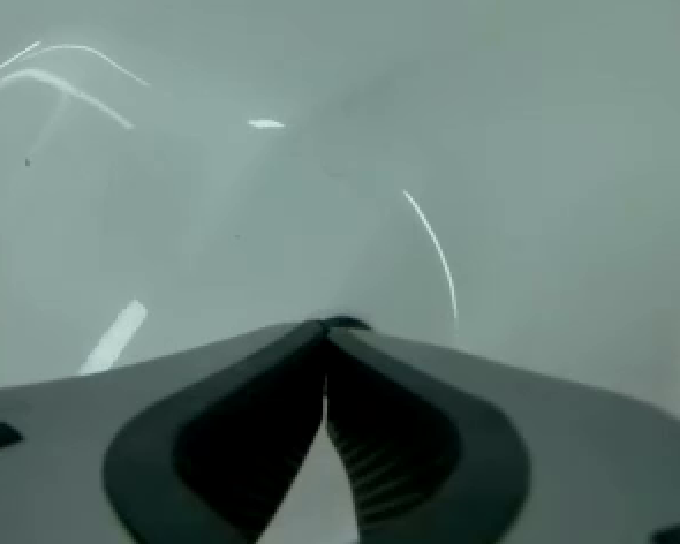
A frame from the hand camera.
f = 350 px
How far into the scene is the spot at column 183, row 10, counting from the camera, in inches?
9.4 in
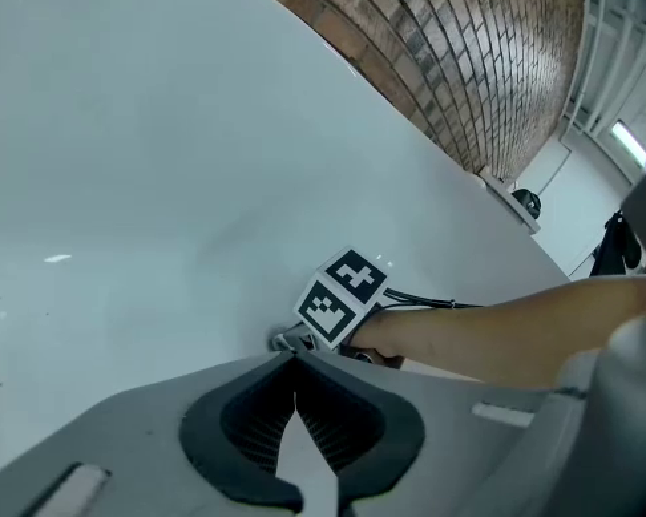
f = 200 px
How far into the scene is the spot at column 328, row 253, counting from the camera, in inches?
16.1 in
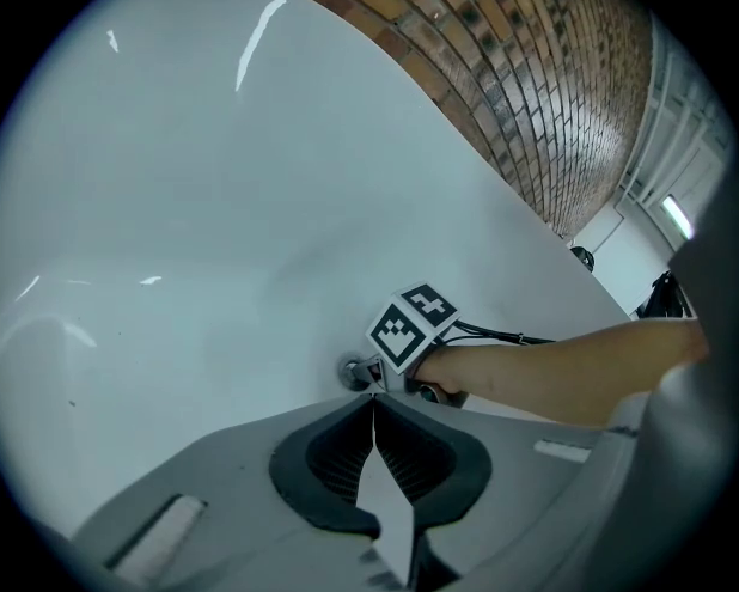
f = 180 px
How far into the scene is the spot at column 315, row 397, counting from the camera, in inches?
11.6 in
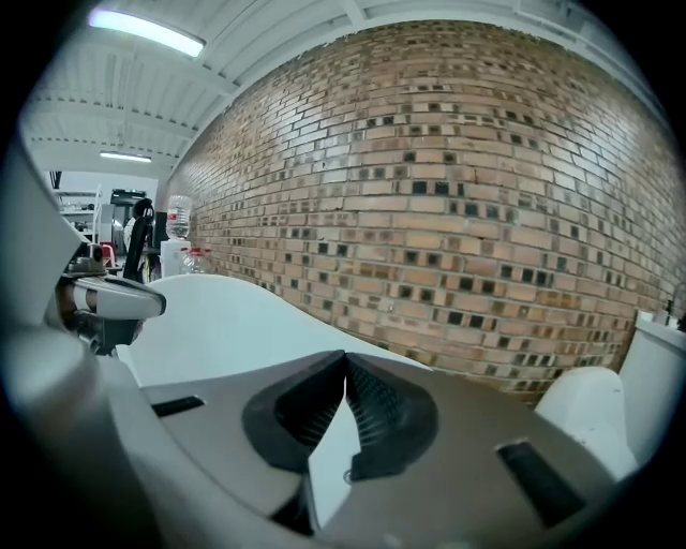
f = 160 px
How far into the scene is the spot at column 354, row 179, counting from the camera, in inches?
22.3 in
